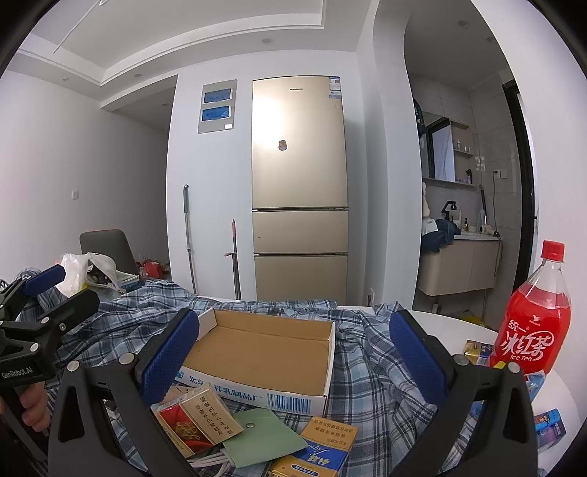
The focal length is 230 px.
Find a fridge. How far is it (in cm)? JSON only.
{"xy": [300, 206], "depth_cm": 119.9}
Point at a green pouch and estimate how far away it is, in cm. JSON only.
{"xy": [274, 437], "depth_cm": 15.6}
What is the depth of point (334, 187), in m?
1.169
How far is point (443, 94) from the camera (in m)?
1.427
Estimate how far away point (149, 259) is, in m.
2.949
